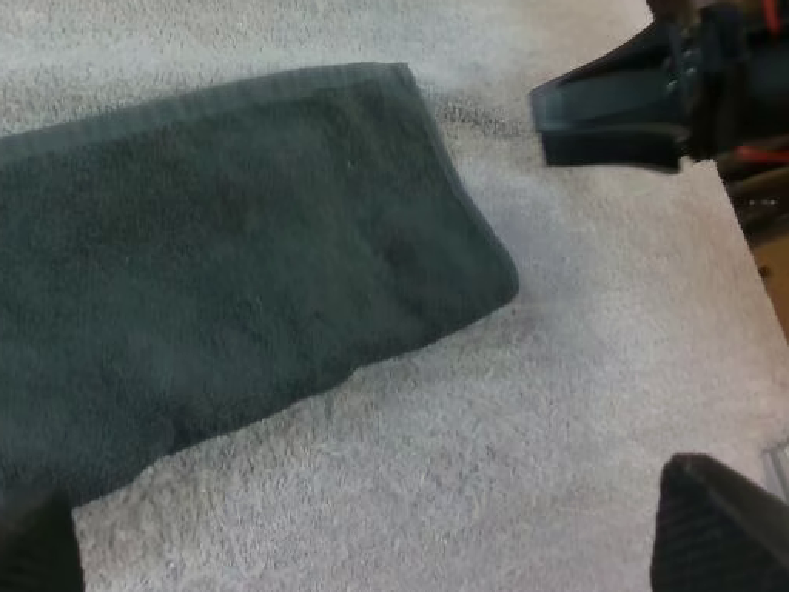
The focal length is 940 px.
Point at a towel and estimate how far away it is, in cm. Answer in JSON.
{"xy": [167, 261], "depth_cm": 39.4}
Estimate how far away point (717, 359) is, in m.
0.60
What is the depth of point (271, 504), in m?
0.38
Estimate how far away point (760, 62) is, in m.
0.43
